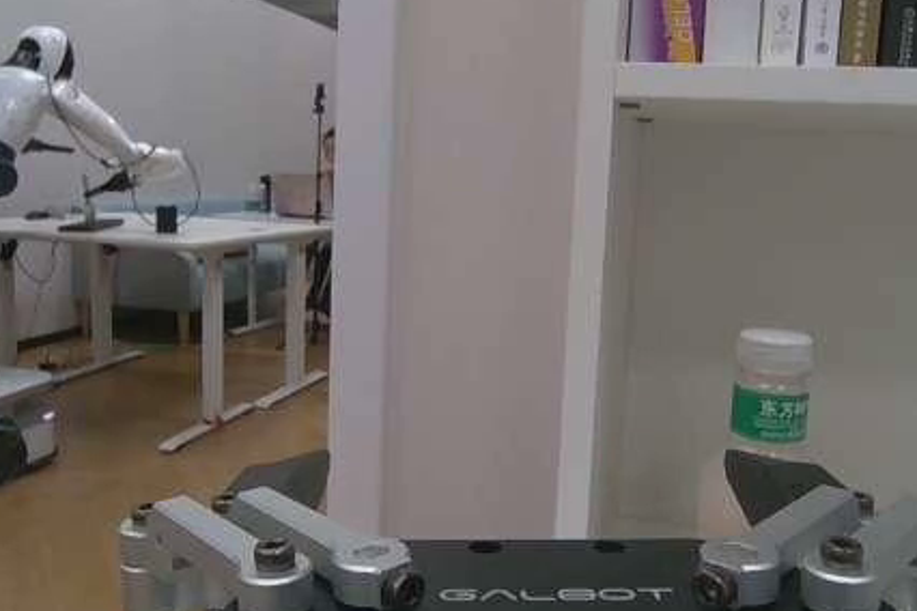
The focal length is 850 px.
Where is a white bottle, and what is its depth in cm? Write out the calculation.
Position in the image: (771, 356)
Opposite edges: (730, 427), (803, 446)
Size in pixels = √((803 - 730)² + (446 - 427)²) = 75 px
Actual size ≈ 4.0 cm
Depth = focal length × actual size / size in pixels = 850 × 4.0 / 75 = 45.3 cm
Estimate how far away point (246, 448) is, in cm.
305.2
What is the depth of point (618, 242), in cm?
54.7
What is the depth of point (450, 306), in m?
0.745
